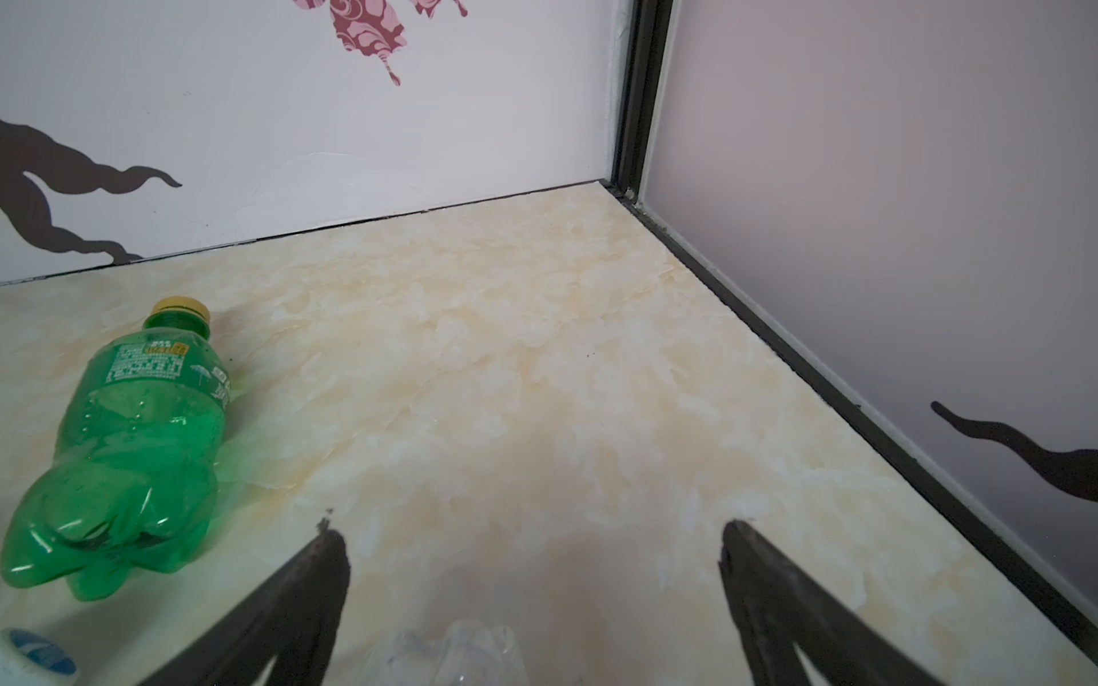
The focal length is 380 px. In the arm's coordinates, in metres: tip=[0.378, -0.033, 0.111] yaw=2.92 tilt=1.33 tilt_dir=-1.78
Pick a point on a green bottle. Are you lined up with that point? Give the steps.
Green bottle: at (136, 452)
Going straight down, the gripper lands at: (538, 649)
Error right in the image ≈ -0.174 m
Error up in the image ≈ 0.056 m
Image right, in the arm's axes = (cos(yaw), sin(yaw)) = (cos(2.92), sin(2.92)) = (-0.976, 0.220)
Image up, in the arm's axes = (-sin(yaw), cos(yaw)) = (-0.220, -0.976)
Move = error right × image right + error up × image up = -0.174 × (-0.976, 0.220) + 0.056 × (-0.220, -0.976) = (0.158, -0.093) m
Target = tip + move = (0.378, -0.033) + (0.158, -0.093) = (0.536, -0.126) m
Distance to move = √(0.158² + (-0.093)²) = 0.183 m
Lined up (within 0.02 m)? 0.183 ≥ 0.02, so no
